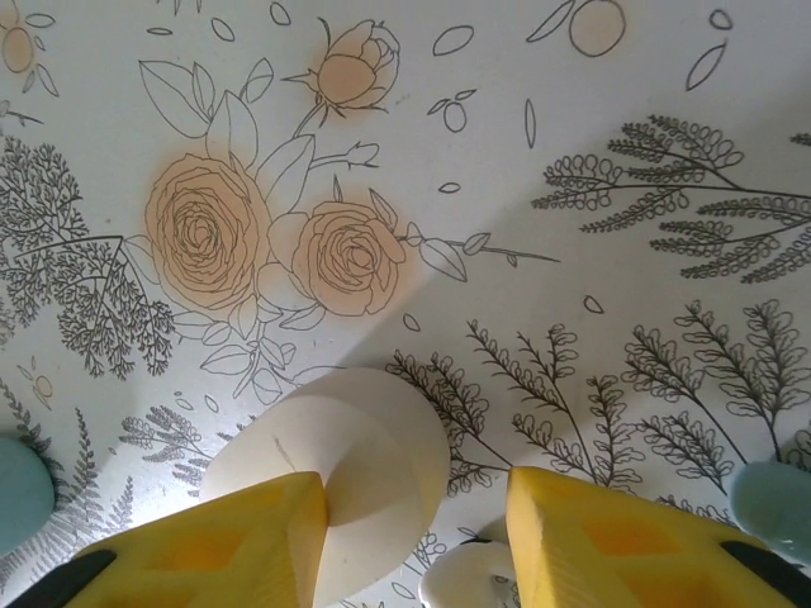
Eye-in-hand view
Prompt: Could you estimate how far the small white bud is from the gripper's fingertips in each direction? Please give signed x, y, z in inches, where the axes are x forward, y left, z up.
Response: (0.5, -0.4, -1.0)

